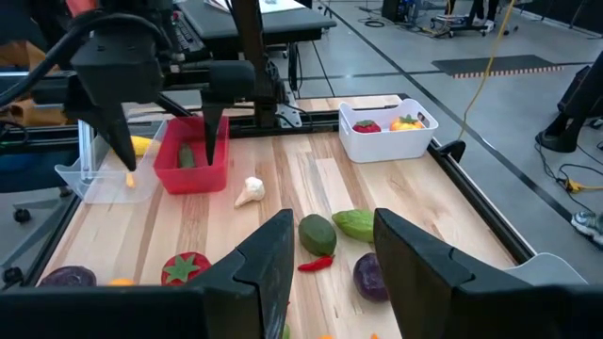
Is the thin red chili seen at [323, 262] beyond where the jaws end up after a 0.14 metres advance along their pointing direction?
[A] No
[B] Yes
[B] Yes
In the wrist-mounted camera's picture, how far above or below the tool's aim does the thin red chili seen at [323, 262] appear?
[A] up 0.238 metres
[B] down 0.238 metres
[B] down 0.238 metres
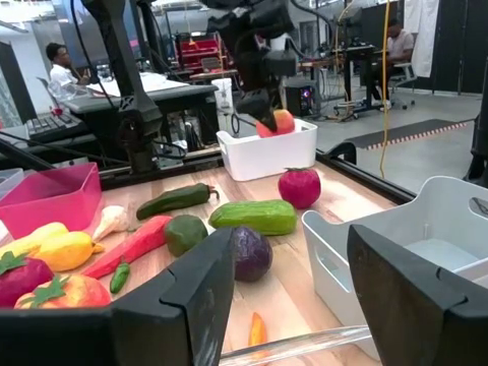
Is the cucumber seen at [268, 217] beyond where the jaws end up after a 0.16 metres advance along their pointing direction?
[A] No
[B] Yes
[B] Yes
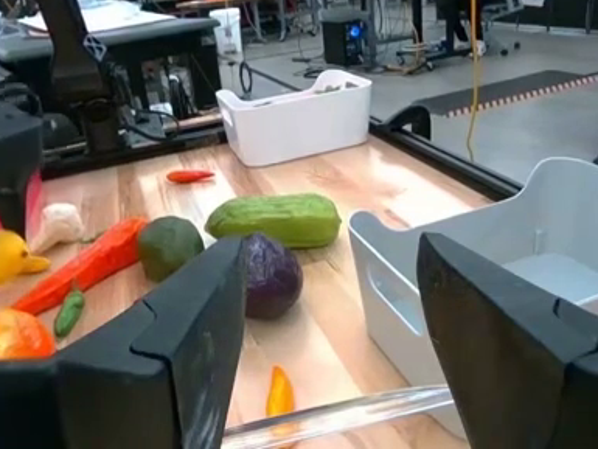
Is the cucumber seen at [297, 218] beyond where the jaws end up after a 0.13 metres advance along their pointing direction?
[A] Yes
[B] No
[A] Yes
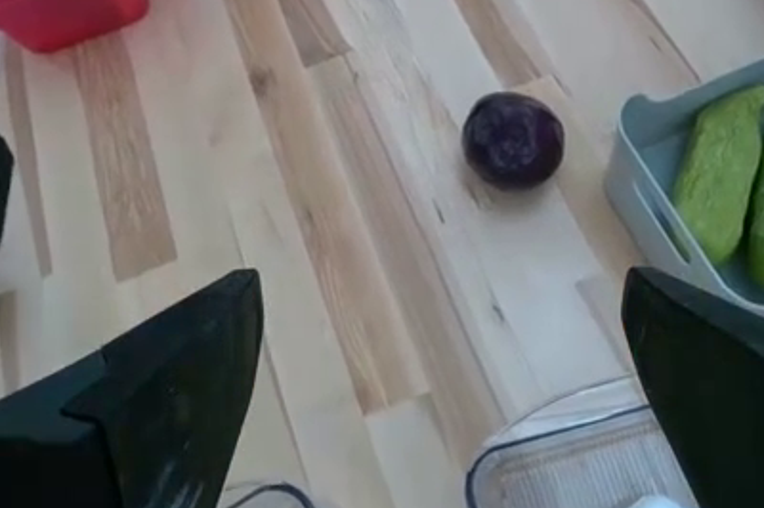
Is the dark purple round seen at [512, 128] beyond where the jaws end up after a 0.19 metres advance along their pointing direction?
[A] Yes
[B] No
[A] Yes
